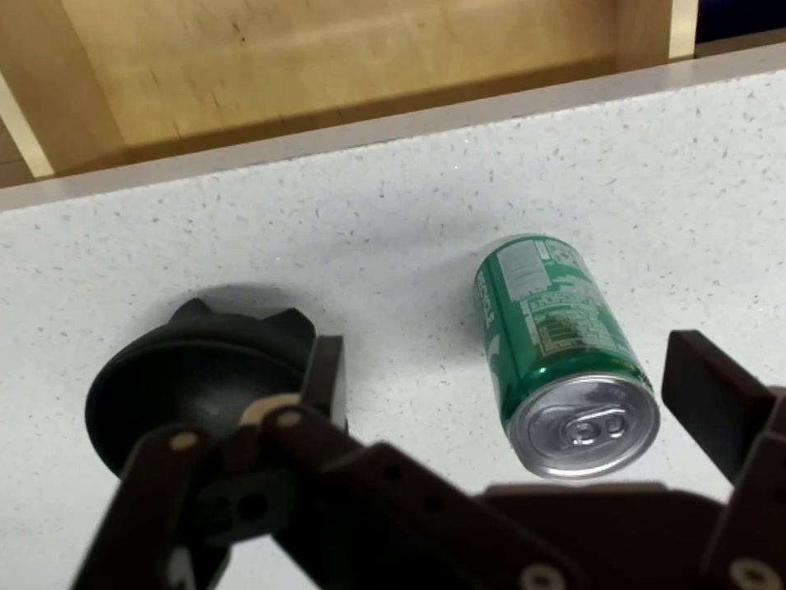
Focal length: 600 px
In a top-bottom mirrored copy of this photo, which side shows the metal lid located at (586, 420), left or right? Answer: right
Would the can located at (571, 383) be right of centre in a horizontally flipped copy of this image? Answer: no
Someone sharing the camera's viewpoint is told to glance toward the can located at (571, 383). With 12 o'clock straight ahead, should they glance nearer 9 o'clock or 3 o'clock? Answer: 3 o'clock
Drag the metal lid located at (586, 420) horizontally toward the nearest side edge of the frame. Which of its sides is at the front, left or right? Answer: right
